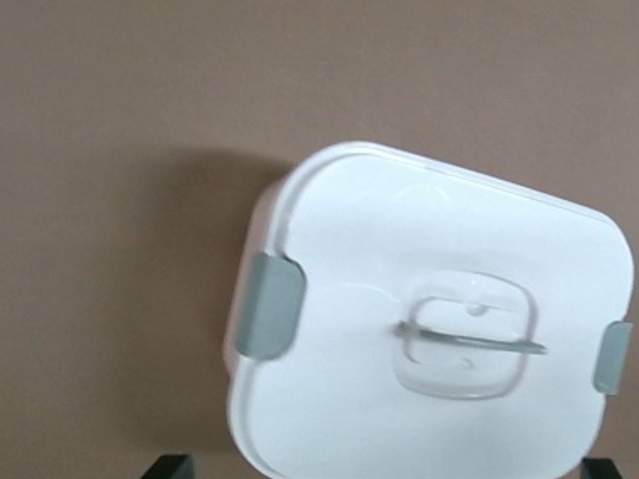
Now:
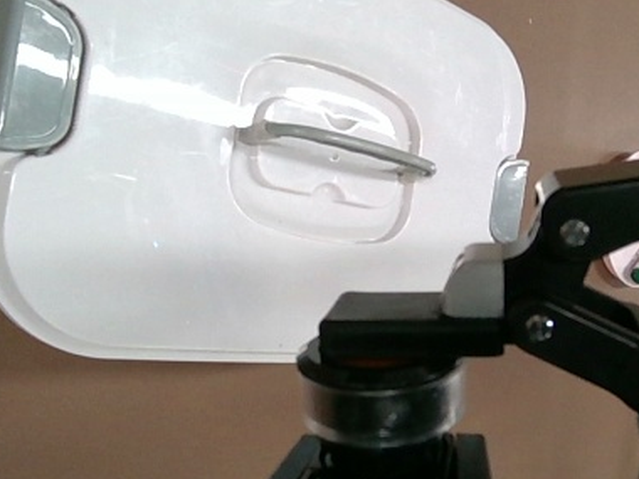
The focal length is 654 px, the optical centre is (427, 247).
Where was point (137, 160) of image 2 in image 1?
[332, 356]
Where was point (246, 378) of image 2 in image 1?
hidden
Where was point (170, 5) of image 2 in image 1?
[361, 249]
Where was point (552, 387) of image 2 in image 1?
out of view
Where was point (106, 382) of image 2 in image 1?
hidden
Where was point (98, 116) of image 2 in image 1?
[310, 329]
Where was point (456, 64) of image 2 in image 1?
[573, 254]
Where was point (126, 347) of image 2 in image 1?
out of view
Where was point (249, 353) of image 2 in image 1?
out of view
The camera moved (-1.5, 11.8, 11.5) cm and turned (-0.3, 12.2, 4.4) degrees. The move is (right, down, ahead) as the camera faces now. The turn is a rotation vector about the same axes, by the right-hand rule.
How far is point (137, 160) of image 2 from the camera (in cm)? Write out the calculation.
In image 1: (332, 356)
Lens distortion: small
Corrected for the turn = (332, 356) rotated by (0.3, -12.2, -4.4) degrees = (193, 371)
Shift in y = 371 - 160 = 211 px
Pixels from centre = 371 - 247 = 124 px
Depth = (focal length × move down - pixels from centre × move ahead) / shift = (654 × 11.8 - 124 × 11.5) / 211 = (7717.2 - 1426) / 211 = 6291.2 / 211 = 29.8 cm
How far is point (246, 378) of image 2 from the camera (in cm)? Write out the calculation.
In image 1: hidden, so can't triangulate
Depth ≈ 51.4 cm
